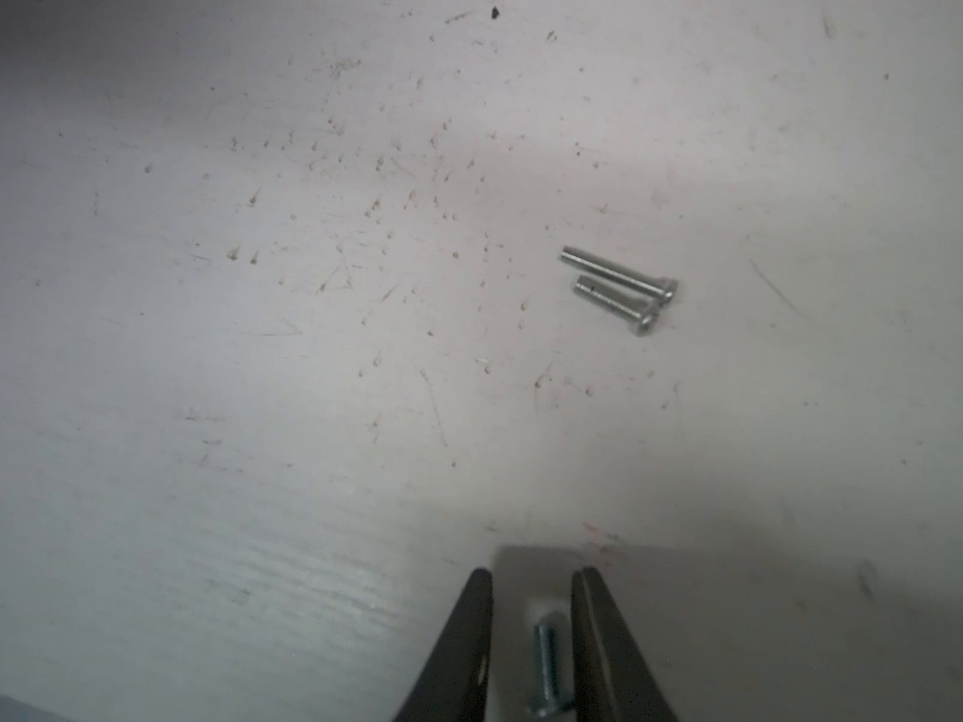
Approach-axis distance from fingertips to the screw at column 655, row 287, please. Answer in inches.
1.7
Lateral offset, tool tip to the screw at column 655, row 287? Answer in inches. Positive means left.
-1.3
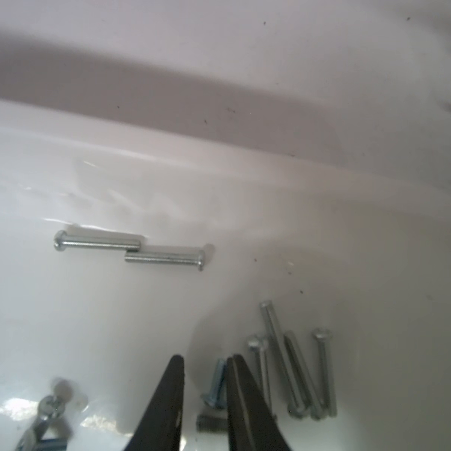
Approach-axis distance from fingertips to the screw at column 64, row 240, please. Answer in inches.
1.1
Lateral offset, tool tip to the screw at column 64, row 240? Answer in inches. Positive means left.
2.3
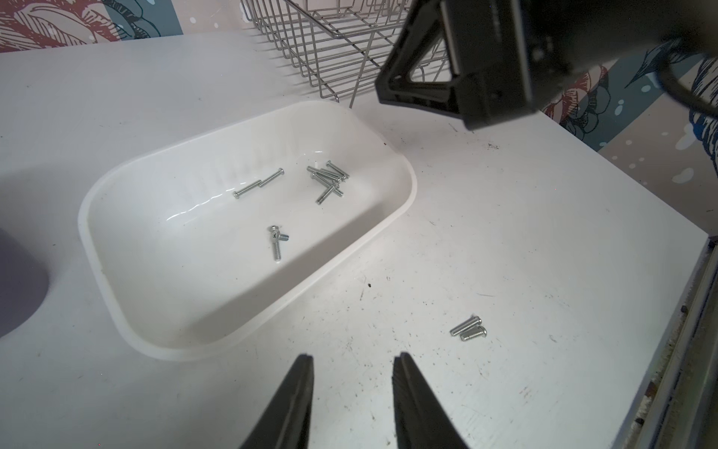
Approach-axis distance from fingertips to the screw at column 258, row 181, please. Answer in inches.
8.2
Lateral offset, tool tip to the screw at column 258, row 181? Answer in inches. Count left as positive.
4.3
